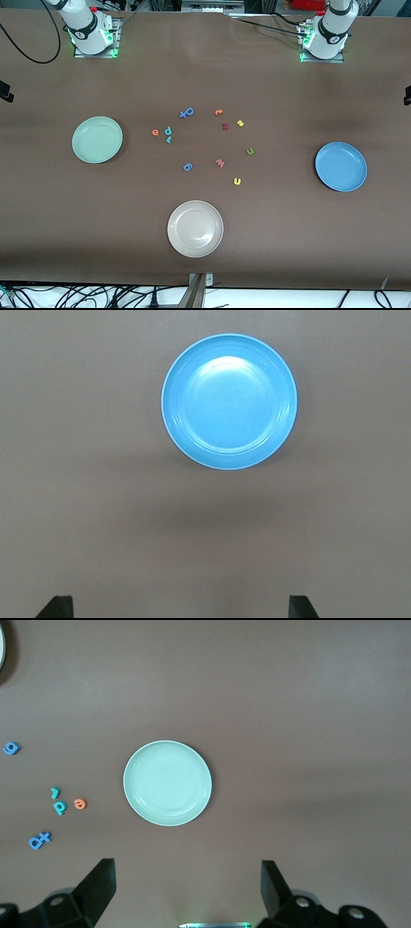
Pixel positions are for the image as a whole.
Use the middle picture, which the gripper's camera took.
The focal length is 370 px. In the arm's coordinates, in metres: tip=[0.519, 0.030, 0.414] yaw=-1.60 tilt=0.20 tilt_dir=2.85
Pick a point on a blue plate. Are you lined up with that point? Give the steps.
Blue plate: pixel (230, 401)
Going straight down, the gripper lands at: (212, 430)
Offset right in the image ~ 0.027 m
Offset up in the image ~ 0.042 m
Image right, in the arm's axes = (cos(yaw), sin(yaw)) = (cos(-1.60), sin(-1.60)) = (-0.029, -1.000)
Image up, in the arm's axes = (-sin(yaw), cos(yaw)) = (1.000, -0.029)
Move = offset right * image right + offset up * image up = 0.027 * (-0.029, -1.000) + 0.042 * (1.000, -0.029) = (0.041, -0.028) m
Target = tip + move = (0.519, 0.030) + (0.041, -0.028) = (0.560, 0.002) m
Distance to move = sqrt(0.041**2 + (-0.028)**2) = 0.050 m
Lined up (within 0.02 m)? 0.050 >= 0.02, so no
